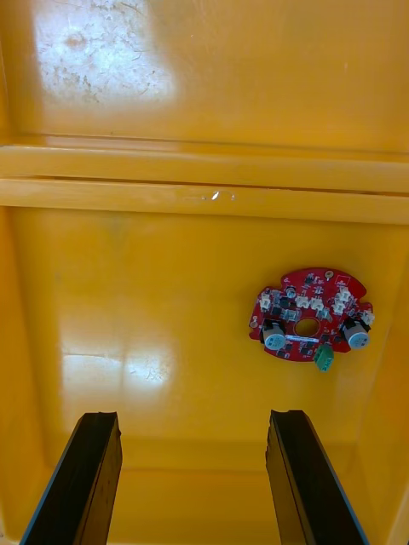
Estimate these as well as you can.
gripper opening for the board:
9 cm
camera depth of the board:
26 cm
